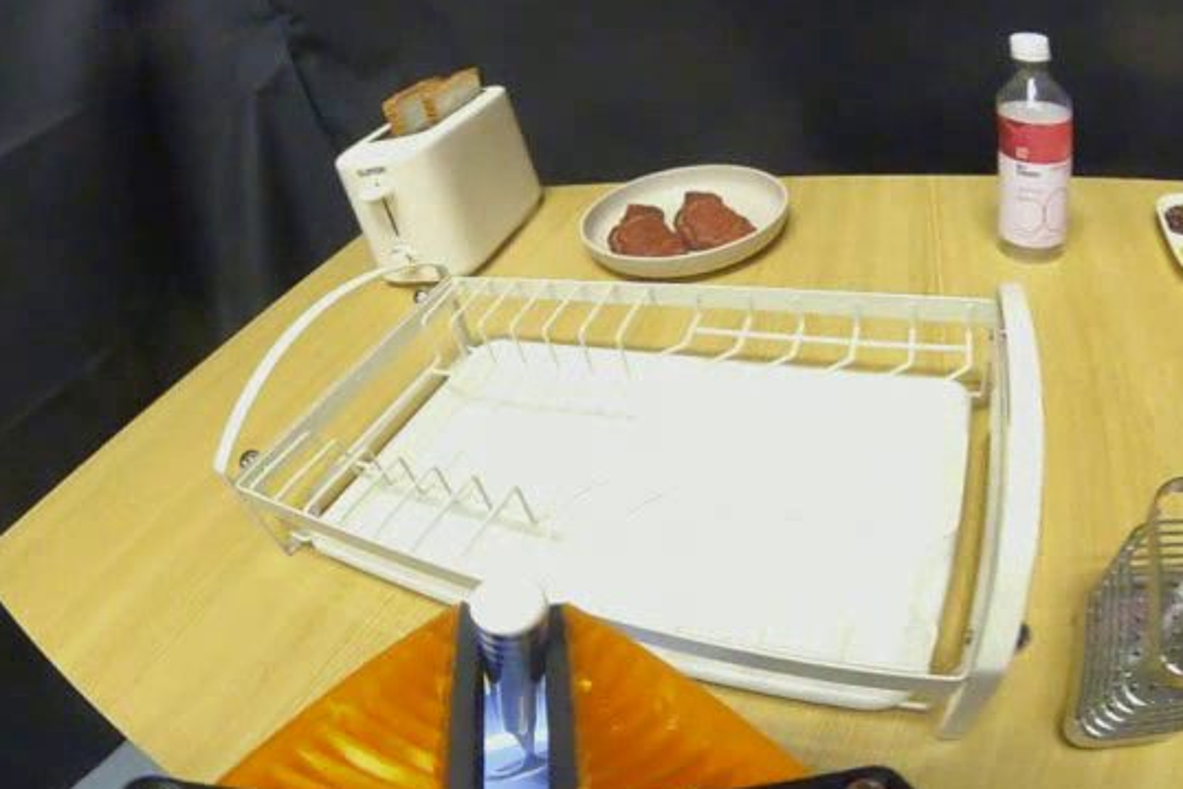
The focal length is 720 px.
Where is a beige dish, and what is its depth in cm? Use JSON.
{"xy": [764, 198], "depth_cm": 63.7}
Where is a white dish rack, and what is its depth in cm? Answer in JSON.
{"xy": [1010, 469], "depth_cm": 18.5}
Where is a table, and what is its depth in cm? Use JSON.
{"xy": [135, 579], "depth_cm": 43.1}
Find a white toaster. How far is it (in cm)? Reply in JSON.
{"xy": [438, 179], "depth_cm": 63.4}
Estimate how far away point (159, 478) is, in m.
0.543
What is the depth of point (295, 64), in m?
1.028
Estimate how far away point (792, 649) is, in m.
0.264
